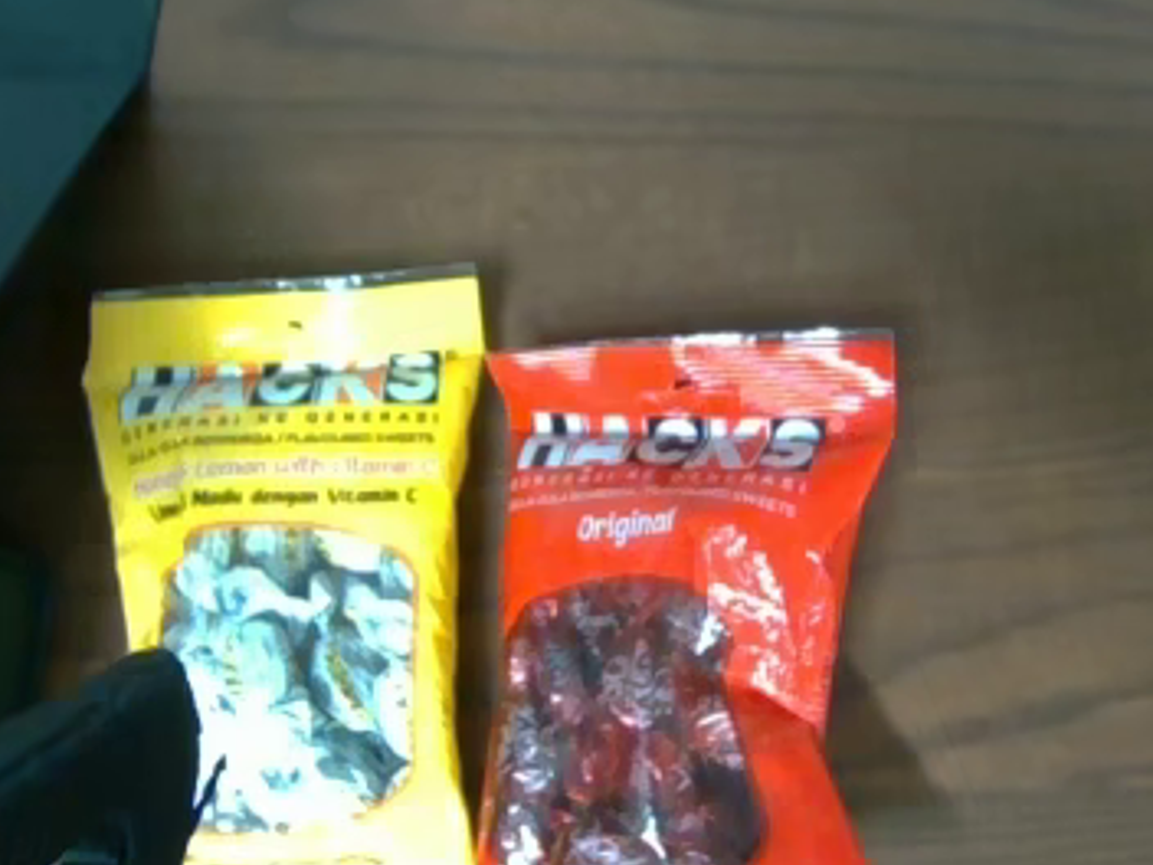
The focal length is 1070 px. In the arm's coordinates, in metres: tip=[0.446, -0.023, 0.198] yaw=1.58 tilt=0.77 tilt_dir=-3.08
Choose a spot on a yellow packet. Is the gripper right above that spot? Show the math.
Yellow packet: at (283, 391)
Spot straight below the gripper: (739, 724)
Error right in the picture: about -0.127 m
Error up in the picture: about 0.088 m
Picture right, in the arm's axes = (cos(yaw), sin(yaw)) = (cos(1.58), sin(1.58)) = (-0.009, 1.000)
Picture up, in the arm's axes = (-sin(yaw), cos(yaw)) = (-1.000, -0.009)
Move = error right * picture right + error up * picture up = -0.127 * (-0.009, 1.000) + 0.088 * (-1.000, -0.009) = (-0.087, -0.128) m
Goal = tip + move = (0.446, -0.023) + (-0.087, -0.128) = (0.359, -0.151) m
Distance to move = sqrt((-0.087)^2 + (-0.128)^2) = 0.155 m
Lined up (within 0.02 m)? 0.155 >= 0.02, so no
